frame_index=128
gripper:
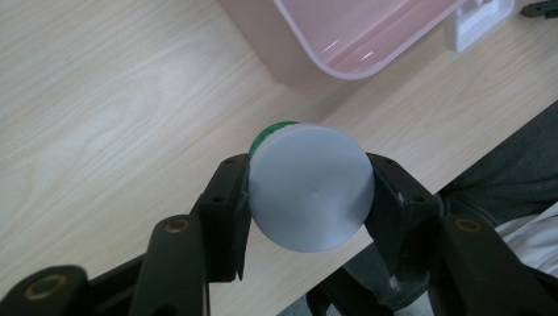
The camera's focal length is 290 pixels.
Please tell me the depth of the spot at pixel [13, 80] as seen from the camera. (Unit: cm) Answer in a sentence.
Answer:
Measured from the camera, the spot at pixel [13, 80] is 21.7cm away.
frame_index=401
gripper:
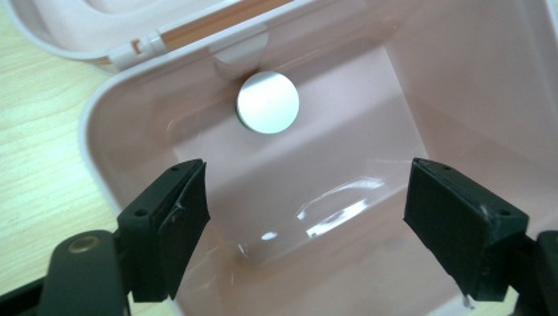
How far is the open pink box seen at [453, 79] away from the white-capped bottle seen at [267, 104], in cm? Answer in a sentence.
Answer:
distance from the open pink box seen at [453, 79] to the white-capped bottle seen at [267, 104] is roughly 14.0cm
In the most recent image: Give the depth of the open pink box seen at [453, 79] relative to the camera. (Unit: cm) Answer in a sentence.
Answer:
Seen from the camera, the open pink box seen at [453, 79] lies at a depth of 20.9cm.
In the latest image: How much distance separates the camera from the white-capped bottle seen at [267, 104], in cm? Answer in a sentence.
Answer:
Seen from the camera, the white-capped bottle seen at [267, 104] lies at a depth of 18.5cm.
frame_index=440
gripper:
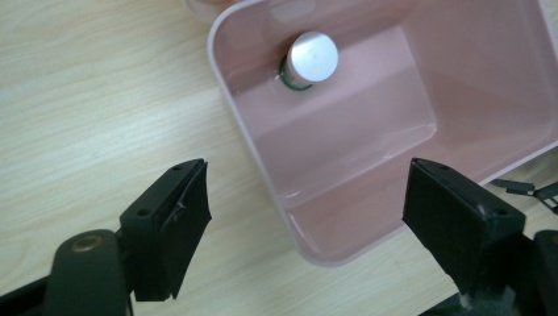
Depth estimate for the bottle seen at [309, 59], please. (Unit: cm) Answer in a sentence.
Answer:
From the lens, the bottle seen at [309, 59] is about 23.1cm away.
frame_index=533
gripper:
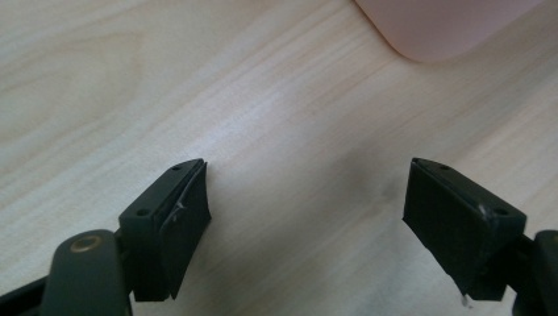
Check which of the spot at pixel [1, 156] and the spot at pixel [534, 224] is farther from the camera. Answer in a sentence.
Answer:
Checking the spot at pixel [1, 156] against the spot at pixel [534, 224], the farther from the camera turns out to be the spot at pixel [534, 224].
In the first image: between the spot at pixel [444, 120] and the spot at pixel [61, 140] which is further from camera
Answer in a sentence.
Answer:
Between the spot at pixel [444, 120] and the spot at pixel [61, 140], the more distant from the lens is the spot at pixel [444, 120].
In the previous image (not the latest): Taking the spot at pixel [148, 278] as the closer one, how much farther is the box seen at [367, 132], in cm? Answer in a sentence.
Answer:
With the spot at pixel [148, 278] set to zero depth, the box seen at [367, 132] sits at 23.5cm.
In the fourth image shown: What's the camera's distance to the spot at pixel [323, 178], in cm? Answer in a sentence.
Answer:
Looking through the camera, the spot at pixel [323, 178] is about 11.2cm away.
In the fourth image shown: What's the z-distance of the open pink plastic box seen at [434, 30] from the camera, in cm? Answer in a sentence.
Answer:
The camera is separated from the open pink plastic box seen at [434, 30] by 10.5cm.
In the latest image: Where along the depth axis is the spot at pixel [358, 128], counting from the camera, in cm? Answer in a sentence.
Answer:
The spot at pixel [358, 128] sits 11.7cm from the camera.
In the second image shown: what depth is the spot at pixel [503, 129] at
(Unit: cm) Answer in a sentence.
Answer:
The photo places the spot at pixel [503, 129] at a depth of 19.0cm.
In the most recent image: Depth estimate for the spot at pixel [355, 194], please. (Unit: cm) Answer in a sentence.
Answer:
The range from the camera to the spot at pixel [355, 194] is 11.3cm.
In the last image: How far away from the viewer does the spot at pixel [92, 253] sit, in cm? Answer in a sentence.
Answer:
Along the camera's viewing axis, the spot at pixel [92, 253] is 5.9cm out.
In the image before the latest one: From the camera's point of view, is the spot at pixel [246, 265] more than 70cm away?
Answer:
nope
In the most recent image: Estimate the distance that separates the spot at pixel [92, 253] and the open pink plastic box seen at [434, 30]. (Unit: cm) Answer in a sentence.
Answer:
From the spot at pixel [92, 253] to the open pink plastic box seen at [434, 30] it is 12.7cm.
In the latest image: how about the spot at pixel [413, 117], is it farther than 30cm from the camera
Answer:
nope
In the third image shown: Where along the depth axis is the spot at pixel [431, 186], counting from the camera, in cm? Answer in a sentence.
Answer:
The estimated depth of the spot at pixel [431, 186] from the camera is 8.5cm.
